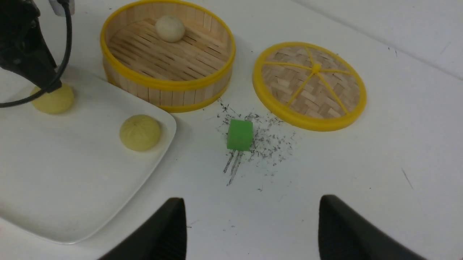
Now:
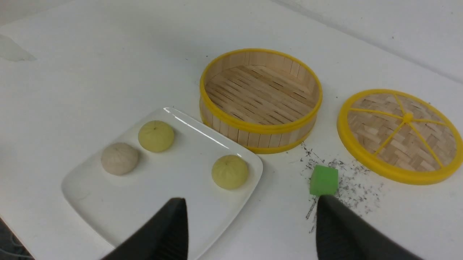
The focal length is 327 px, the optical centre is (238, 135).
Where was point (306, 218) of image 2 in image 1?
[224, 171]
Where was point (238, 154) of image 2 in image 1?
[149, 114]
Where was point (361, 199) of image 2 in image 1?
[275, 149]
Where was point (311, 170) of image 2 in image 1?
[227, 125]
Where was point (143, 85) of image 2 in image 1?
hidden
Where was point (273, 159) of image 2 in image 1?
[189, 117]
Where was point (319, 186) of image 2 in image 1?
[235, 140]
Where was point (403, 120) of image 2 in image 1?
[312, 71]
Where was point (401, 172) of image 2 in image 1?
[311, 121]
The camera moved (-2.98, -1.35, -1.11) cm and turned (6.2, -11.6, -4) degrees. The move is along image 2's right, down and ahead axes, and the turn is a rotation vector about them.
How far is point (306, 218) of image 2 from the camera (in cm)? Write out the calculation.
Same point in image 1: (224, 171)
Lens distortion: small
Without the rotation = (224, 171) rotated by (-6.2, 11.6, 4) degrees = (287, 209)
Parallax in x = 287 − 306 = -19 px
Pixels from centre = 287 − 238 = 49 px
Depth = (focal length × move right − pixels from centre × move ahead) ÷ parallax = (327 × (-2.98) − 49 × (-1.11)) ÷ (-19) = (-974.46 − (-54.39)) ÷ (-19) = -920.07 ÷ (-19) = 48.4 cm
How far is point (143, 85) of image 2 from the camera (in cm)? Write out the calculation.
Same point in image 1: hidden, so can't triangulate
Depth by eye ≈ 66.2 cm
